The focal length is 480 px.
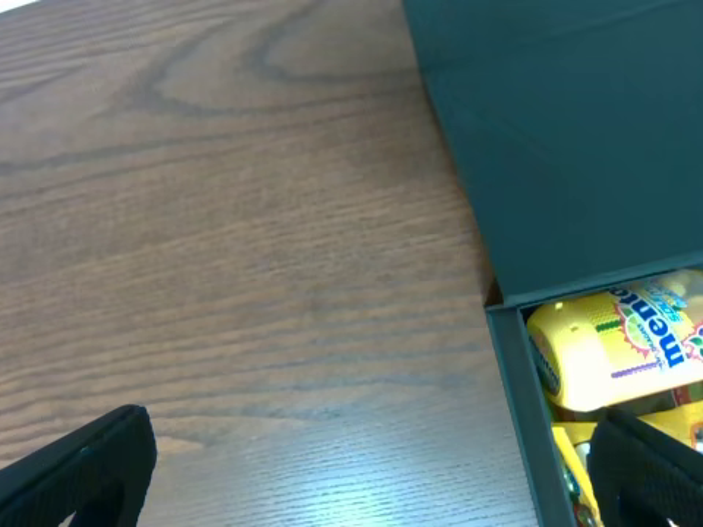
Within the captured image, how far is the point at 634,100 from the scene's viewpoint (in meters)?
0.265

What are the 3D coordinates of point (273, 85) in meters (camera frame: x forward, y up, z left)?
(0.333, 0.124, 0.054)

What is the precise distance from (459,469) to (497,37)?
282 millimetres

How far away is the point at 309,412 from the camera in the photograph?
12.10 inches

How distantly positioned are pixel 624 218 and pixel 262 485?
26.4 centimetres

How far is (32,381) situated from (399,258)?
268mm

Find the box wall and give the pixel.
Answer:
[519,395]

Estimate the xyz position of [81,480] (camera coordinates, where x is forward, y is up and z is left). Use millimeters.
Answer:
(75, -34, 42)

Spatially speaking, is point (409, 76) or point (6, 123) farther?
point (6, 123)

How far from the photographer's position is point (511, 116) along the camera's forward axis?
0.279 metres

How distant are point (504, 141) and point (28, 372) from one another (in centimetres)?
35.2

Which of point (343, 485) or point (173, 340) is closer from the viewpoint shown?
point (343, 485)

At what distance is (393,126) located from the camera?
319 millimetres

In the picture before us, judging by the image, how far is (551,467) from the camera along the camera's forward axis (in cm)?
21.0

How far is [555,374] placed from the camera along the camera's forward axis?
22.7cm

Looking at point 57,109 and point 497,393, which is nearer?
point 497,393

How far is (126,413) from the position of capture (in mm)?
89

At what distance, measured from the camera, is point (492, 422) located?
0.956 feet

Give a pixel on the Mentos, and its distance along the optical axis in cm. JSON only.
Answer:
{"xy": [643, 344], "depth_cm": 21.3}
